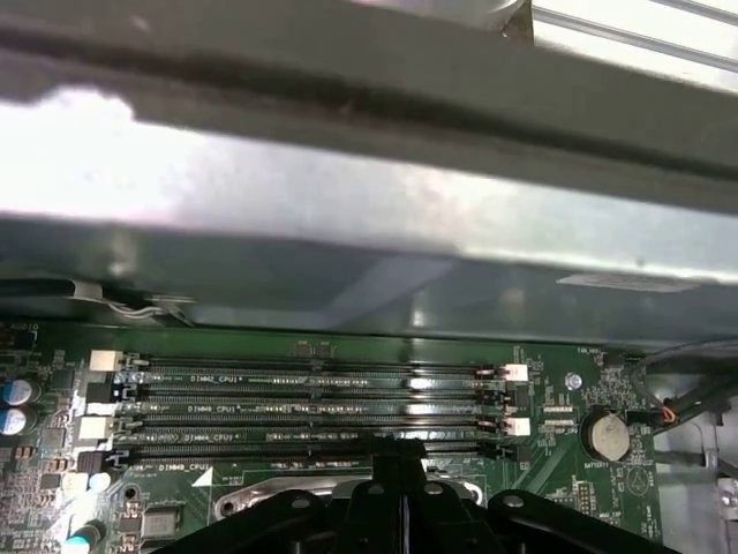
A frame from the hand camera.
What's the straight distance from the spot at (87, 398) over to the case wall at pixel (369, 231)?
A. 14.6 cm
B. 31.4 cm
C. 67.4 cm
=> A. 14.6 cm
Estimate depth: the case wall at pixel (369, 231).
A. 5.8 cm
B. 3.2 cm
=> B. 3.2 cm
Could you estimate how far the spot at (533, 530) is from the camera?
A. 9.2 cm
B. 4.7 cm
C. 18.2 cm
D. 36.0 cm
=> A. 9.2 cm
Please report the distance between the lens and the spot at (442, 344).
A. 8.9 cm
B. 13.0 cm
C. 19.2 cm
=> C. 19.2 cm
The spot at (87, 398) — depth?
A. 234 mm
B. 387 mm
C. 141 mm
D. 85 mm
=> C. 141 mm
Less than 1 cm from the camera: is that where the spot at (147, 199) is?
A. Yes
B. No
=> B. No
